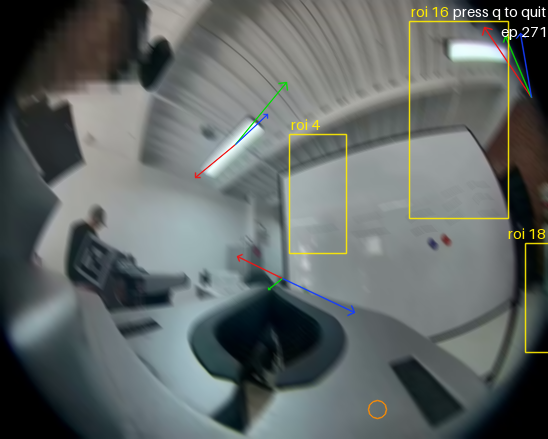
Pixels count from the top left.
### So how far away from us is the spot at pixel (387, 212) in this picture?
The spot at pixel (387, 212) lies at roughly 43.5 cm from the camera.

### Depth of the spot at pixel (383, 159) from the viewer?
The camera is separated from the spot at pixel (383, 159) by 47.7 cm.

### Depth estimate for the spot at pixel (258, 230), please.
The range from the camera to the spot at pixel (258, 230) is 344.1 cm.

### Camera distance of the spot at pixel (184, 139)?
From where the picture was taken, the spot at pixel (184, 139) is about 167.4 cm away.

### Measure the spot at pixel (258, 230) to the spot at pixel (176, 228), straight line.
The actual distance between the spot at pixel (258, 230) and the spot at pixel (176, 228) is close to 196.1 cm.

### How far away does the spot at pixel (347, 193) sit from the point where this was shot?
The picture puts the spot at pixel (347, 193) at a depth of 54.3 cm.

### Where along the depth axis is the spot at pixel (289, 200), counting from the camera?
The camera sees the spot at pixel (289, 200) at a depth of 71.0 cm.

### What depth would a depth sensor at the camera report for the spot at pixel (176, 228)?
Looking through the camera, the spot at pixel (176, 228) is about 209.5 cm away.

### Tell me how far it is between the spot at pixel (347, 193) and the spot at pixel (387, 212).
The estimated distance from the spot at pixel (387, 212) to the spot at pixel (347, 193) is 19.0 cm.

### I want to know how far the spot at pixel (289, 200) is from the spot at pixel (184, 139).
The Euclidean distance from the spot at pixel (289, 200) to the spot at pixel (184, 139) measures 219.0 cm.

